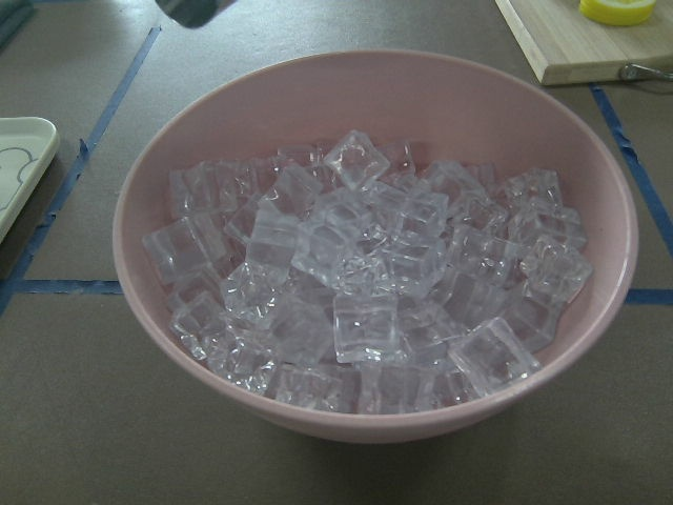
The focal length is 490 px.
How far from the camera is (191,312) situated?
0.185 metres

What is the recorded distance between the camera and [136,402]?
0.805 feet

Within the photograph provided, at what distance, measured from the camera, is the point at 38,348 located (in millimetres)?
268

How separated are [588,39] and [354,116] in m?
0.270

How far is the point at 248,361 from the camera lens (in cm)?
17.5

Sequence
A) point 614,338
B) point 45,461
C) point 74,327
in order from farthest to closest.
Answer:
point 74,327, point 614,338, point 45,461

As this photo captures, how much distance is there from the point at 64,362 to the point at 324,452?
0.149 m

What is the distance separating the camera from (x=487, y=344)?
177 millimetres

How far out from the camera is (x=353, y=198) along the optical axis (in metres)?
0.242

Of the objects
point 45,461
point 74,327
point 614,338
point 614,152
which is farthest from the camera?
point 614,152

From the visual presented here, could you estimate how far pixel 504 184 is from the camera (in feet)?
0.807

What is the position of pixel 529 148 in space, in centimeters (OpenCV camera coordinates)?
(9.3, -5.2, 23.7)

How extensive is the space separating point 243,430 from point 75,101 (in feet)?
1.109

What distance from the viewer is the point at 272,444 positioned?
230 mm

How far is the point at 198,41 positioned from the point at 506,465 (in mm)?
450

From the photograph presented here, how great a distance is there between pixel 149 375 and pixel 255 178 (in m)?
0.116

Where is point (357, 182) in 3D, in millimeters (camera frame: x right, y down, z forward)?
(10, -37, 251)

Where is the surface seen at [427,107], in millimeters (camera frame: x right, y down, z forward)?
(48, -78, 258)

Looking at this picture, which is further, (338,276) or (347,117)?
(347,117)

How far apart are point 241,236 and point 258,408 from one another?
0.095 m

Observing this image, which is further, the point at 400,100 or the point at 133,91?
the point at 133,91

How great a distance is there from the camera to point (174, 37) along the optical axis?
48.3 cm

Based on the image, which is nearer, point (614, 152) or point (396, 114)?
point (396, 114)
